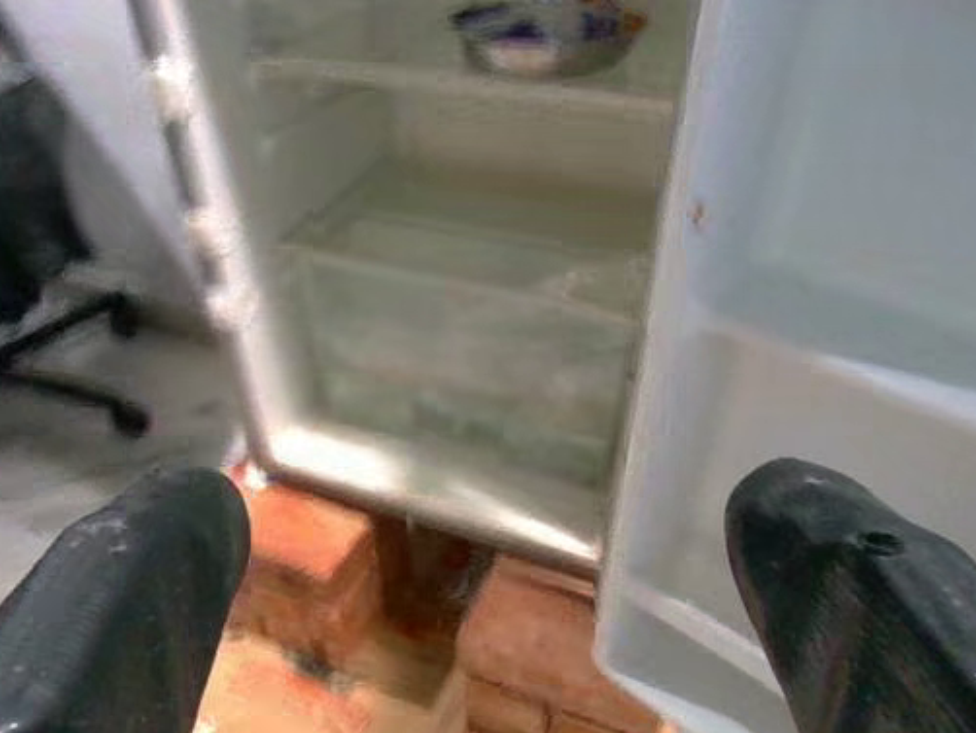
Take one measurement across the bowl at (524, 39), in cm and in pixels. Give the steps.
Actual span ~ 13.3 cm
Edge pixels: (461, 39), (636, 39)
Apparent span = 636 - 461 = 175 px
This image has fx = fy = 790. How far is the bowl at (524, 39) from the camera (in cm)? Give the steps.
Distance = focal length * actual span / apparent span = 790 * 13.3 / 175 = 60.0 cm
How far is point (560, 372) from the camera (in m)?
0.769
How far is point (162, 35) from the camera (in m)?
0.600
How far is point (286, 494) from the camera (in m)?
0.913
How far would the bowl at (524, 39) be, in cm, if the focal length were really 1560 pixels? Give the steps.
Distance = focal length * actual span / apparent span = 1560 * 13.3 / 175 = 118.6 cm
